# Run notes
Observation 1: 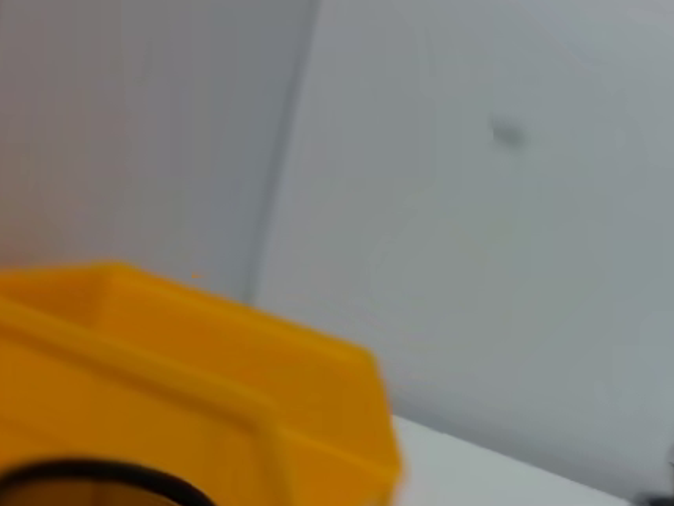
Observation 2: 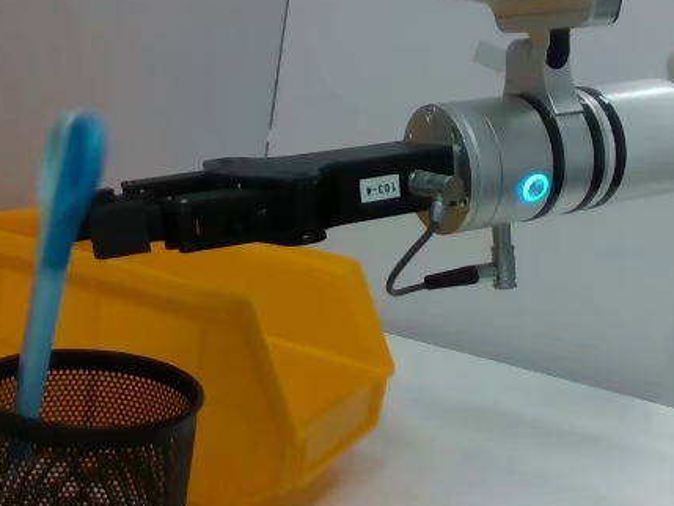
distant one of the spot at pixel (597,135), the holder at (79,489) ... the spot at pixel (597,135)
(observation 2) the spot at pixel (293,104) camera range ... 91.0 centimeters
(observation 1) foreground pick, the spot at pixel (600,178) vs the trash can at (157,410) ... the trash can at (157,410)
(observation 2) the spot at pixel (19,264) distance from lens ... 50.2 centimeters
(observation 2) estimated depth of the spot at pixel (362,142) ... 89.2 centimeters
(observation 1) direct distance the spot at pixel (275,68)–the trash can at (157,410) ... 44.5 centimeters
